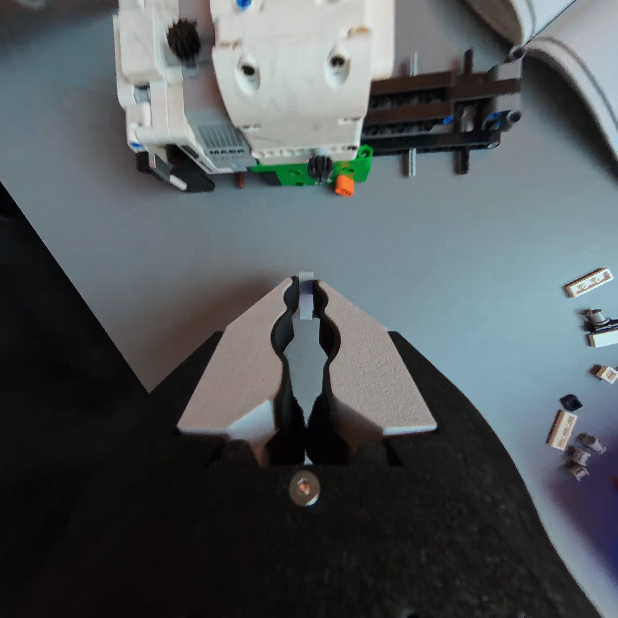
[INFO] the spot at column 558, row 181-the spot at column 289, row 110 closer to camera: the spot at column 289, row 110
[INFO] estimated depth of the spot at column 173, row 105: 11.8 cm
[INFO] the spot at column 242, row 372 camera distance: 7.9 cm
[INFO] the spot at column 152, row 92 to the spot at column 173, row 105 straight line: 1.2 cm
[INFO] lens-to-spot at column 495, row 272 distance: 16.7 cm
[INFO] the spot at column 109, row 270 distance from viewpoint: 19.6 cm
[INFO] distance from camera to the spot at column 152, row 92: 11.9 cm
